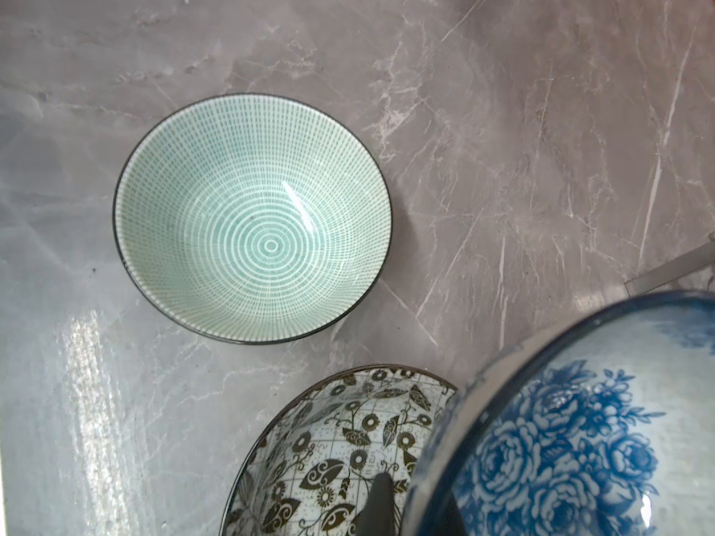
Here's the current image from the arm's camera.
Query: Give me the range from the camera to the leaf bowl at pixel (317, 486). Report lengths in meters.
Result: Approximately 0.185 m.
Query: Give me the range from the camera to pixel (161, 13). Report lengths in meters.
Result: Approximately 0.276 m.
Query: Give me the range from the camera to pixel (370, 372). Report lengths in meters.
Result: Approximately 0.166 m.
